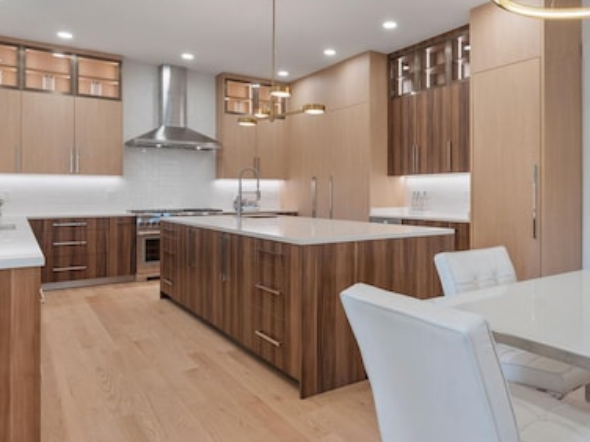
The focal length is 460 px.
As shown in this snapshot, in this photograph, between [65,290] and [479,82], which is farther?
[65,290]

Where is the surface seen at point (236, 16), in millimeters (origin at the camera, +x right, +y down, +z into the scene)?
(-554, -2002, 4546)

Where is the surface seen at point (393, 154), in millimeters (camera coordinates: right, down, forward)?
(1217, -828, 5562)

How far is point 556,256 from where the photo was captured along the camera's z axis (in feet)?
11.7

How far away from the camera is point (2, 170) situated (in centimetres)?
570

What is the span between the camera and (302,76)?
6.91 meters

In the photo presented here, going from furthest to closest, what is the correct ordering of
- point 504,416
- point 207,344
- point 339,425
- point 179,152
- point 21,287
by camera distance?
point 179,152
point 207,344
point 339,425
point 21,287
point 504,416

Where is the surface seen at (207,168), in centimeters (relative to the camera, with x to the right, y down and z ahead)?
(-123, -79, 710)

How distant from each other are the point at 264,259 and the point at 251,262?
19 centimetres

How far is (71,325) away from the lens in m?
4.26

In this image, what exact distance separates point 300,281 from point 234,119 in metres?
4.86

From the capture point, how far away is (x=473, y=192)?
416 centimetres

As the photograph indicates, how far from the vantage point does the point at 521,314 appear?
1.43 meters

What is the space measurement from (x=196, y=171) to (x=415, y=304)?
6.32m

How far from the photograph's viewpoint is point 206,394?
2.73 meters

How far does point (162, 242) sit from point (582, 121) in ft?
13.9

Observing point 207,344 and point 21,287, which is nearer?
point 21,287

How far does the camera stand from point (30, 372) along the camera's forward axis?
194cm

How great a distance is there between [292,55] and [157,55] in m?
1.70

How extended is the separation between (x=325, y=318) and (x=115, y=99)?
481cm

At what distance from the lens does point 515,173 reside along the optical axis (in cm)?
370

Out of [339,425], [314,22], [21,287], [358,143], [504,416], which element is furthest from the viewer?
[358,143]

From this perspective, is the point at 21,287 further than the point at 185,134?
No
